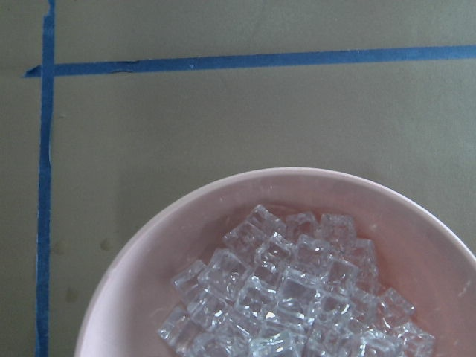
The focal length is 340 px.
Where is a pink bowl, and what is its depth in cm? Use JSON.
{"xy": [425, 262], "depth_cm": 18.4}
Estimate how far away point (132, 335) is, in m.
0.198
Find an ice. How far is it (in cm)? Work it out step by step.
Position in the image: (186, 282)
Endpoints: (184, 270), (199, 290)
Apparent span = √((199 - 184)² + (290 - 270)²) = 25 px
True span ≈ 1.6 cm
Depth = focal length × true span / apparent span = 340 × 1.6 / 25 = 21.8 cm
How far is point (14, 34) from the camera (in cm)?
27.6
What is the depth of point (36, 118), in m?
0.270
